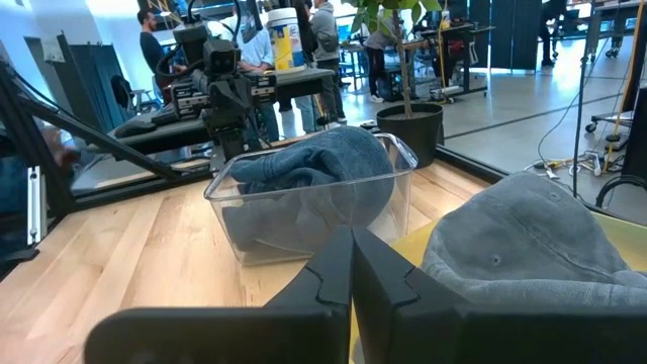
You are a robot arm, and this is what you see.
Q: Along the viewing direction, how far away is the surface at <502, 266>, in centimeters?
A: approximately 22.6 centimeters
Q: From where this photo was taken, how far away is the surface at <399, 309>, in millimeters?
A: approximately 60 millimeters
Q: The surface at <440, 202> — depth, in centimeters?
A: approximately 46.4 centimeters
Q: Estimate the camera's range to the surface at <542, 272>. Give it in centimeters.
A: approximately 21.8 centimeters
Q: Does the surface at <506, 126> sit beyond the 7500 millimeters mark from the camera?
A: no
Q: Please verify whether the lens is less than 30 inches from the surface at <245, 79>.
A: yes
